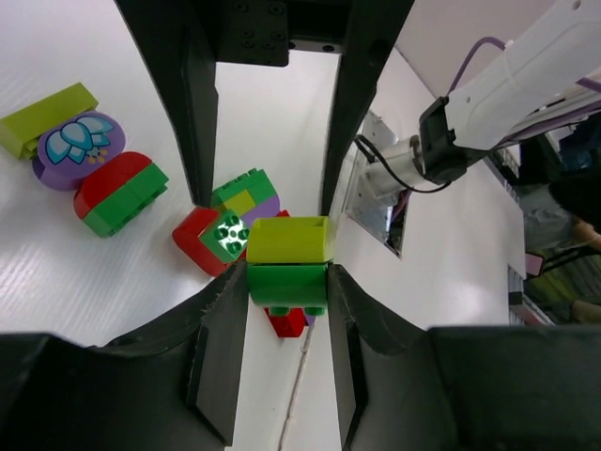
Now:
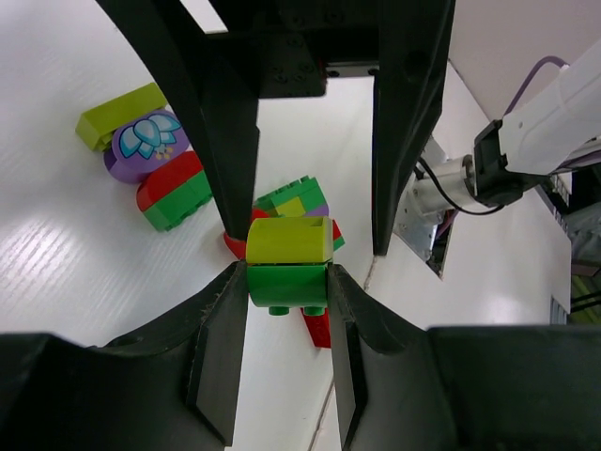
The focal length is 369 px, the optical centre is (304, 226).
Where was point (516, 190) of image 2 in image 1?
[461, 165]
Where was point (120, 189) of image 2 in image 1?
[54, 197]
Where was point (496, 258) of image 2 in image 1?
[452, 234]
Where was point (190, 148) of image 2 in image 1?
[126, 148]
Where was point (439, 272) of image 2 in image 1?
[398, 253]
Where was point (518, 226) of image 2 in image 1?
[472, 201]
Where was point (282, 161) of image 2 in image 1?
[228, 155]
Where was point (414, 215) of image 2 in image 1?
[369, 199]
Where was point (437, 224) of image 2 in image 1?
[392, 205]
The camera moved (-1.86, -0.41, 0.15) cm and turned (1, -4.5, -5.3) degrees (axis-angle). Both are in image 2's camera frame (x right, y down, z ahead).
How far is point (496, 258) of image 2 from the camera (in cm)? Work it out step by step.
Match in image 1: (452, 234)
Lens distortion: small
With the camera's turn undone = (452, 234) rotated by (-1, 4.5, 5.3) degrees = (485, 256)
Shift in x = 485 - 496 = -11 px
Pixels from centre = 485 - 304 = 181 px
Depth = (focal length * move right - pixels from centre * move ahead) / shift = (369 * (-1.86) - 181 * 0.15) / (-11) = (-686.34 - 27.15) / (-11) = -713.49 / (-11) = 64.9 cm
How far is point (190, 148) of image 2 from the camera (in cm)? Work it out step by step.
Match in image 1: (126, 148)
Lens distortion: small
With the camera's turn undone = (126, 148) rotated by (-1, 4.5, 5.3) degrees = (168, 143)
Shift in x = 168 - 190 = -22 px
Pixels from centre = 168 - 304 = -136 px
Depth = (focal length * move right - pixels from centre * move ahead) / shift = (369 * (-1.86) - (-136) * 0.15) / (-22) = (-686.34 - (-20.4)) / (-22) = -665.94 / (-22) = 30.3 cm
